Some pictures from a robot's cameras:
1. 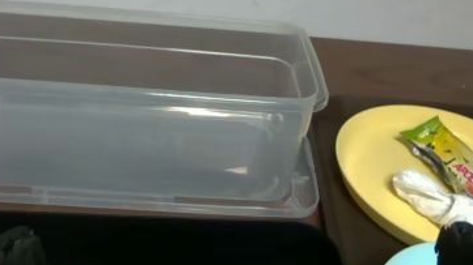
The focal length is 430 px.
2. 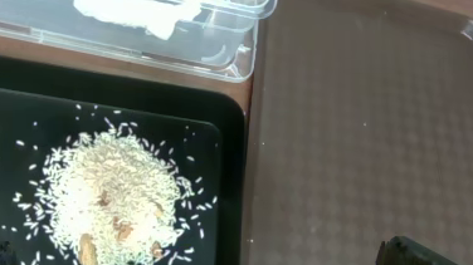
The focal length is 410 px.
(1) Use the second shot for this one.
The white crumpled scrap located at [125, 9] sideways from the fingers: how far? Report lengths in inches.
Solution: 2.3 to the left
